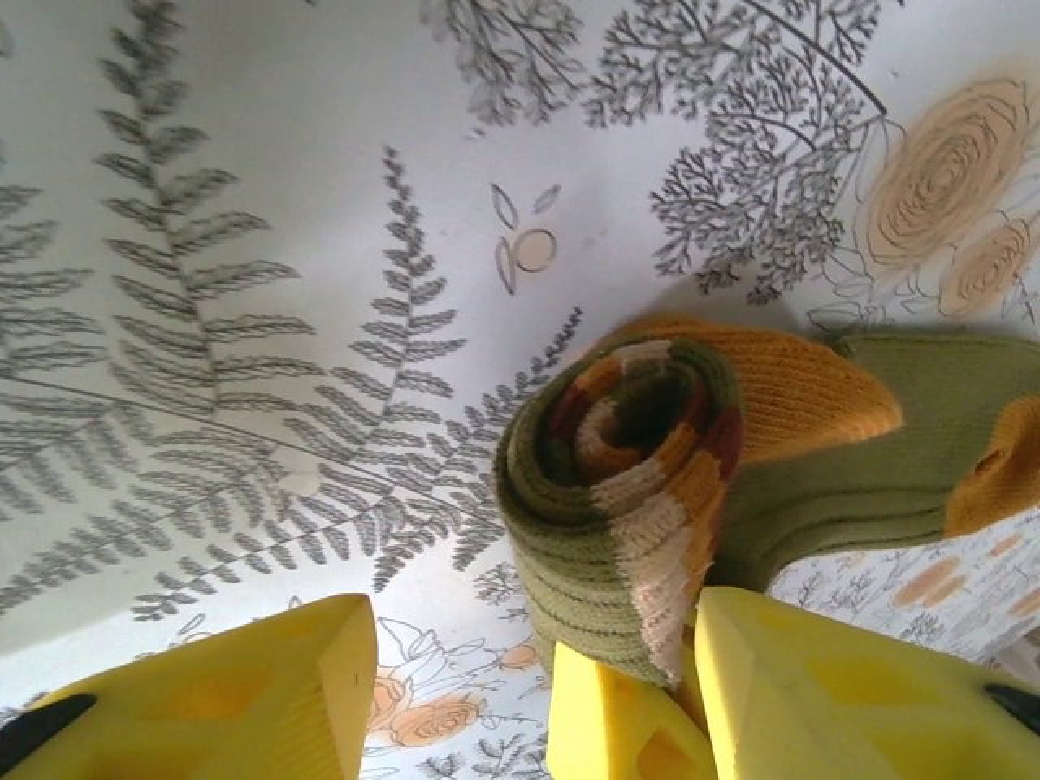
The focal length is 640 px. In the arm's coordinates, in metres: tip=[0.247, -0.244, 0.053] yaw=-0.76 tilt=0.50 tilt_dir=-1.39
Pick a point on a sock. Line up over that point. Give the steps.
Sock: pixel (954, 472)
Spot straight below the gripper: (449, 443)
Offset right in the picture ≈ 0.131 m
Offset up in the picture ≈ -0.046 m
Picture right, in the arm's axes = (cos(yaw), sin(yaw)) = (cos(-0.76), sin(-0.76)) = (0.725, -0.689)
Picture up, in the arm's axes = (-sin(yaw), cos(yaw)) = (0.689, 0.725)
Move = offset right · picture right + offset up · picture up = 0.131 · (0.725, -0.689) + (-0.046) · (0.689, 0.725) = (0.063, -0.124) m
Goal = tip + move = (0.247, -0.244) + (0.063, -0.124) = (0.310, -0.368) m
Length of the move = √(0.063² + (-0.124)²) = 0.139 m
Lined up before the move (within 0.02 m)? 0.139 ≥ 0.02, so no
